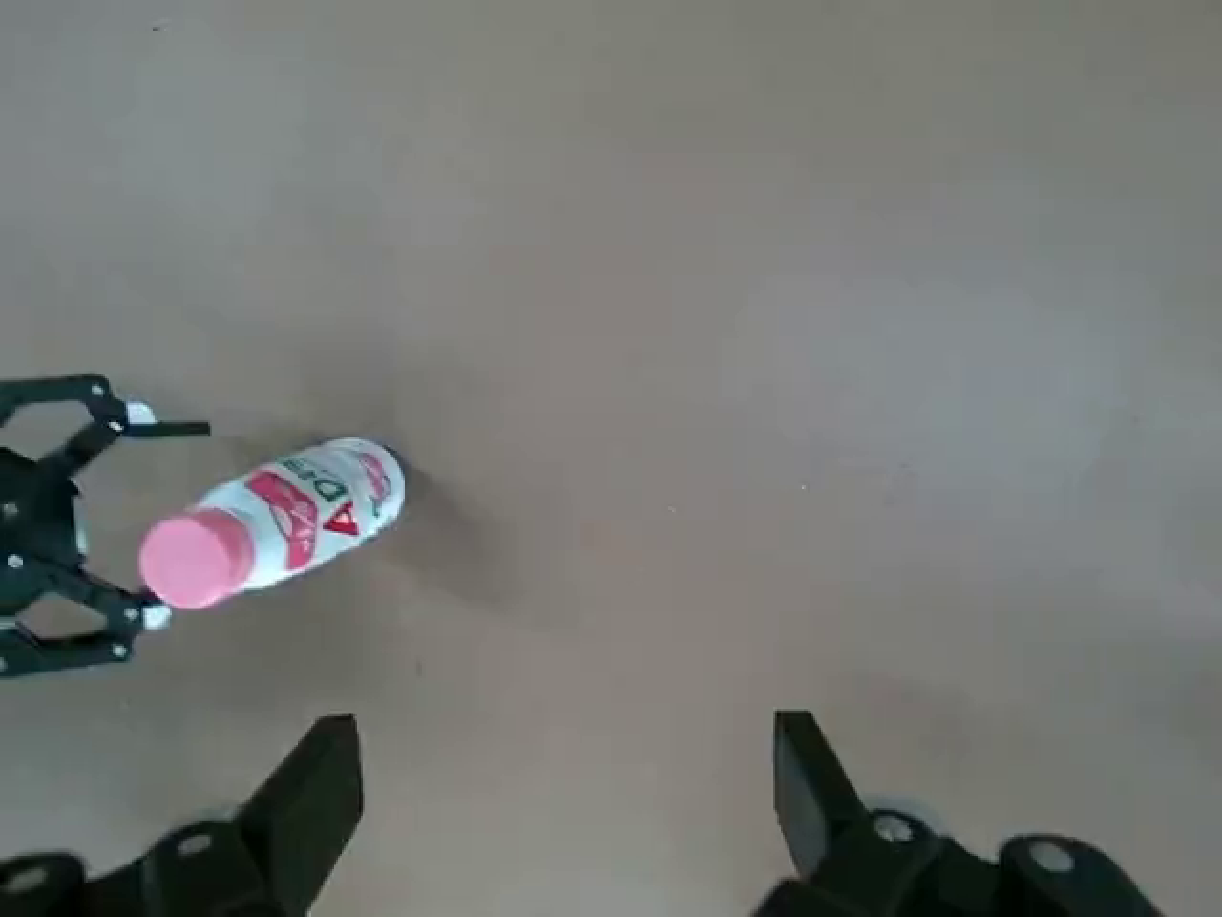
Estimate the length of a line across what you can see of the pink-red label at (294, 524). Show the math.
Physical size ~ 4.6 cm
Edge pixels: (268, 471), (311, 556)
Size in the image = sqrt((311 - 268)**2 + (556 - 471)**2) = 95 px
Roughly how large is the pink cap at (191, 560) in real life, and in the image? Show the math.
Physical size ~ 4.5 cm
Edge pixels: (141, 575), (252, 544)
Size in the image = sqrt((252 - 141)**2 + (575 - 544)**2) = 115 px
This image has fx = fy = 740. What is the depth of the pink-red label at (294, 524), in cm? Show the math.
Depth = focal length * physical size / size in the image = 740 * 4.6 / 95 = 35.8 cm
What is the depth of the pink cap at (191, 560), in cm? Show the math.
Depth = focal length * physical size / size in the image = 740 * 4.5 / 115 = 29.0 cm
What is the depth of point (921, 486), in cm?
49.1
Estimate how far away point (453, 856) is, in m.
0.536
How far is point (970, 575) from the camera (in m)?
0.498
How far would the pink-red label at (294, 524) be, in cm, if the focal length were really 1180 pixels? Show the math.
Depth = focal length * physical size / size in the image = 1180 * 4.6 / 95 = 57.1 cm
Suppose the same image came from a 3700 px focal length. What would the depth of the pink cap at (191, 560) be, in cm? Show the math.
Depth = focal length * physical size / size in the image = 3700 * 4.5 / 115 = 144.8 cm
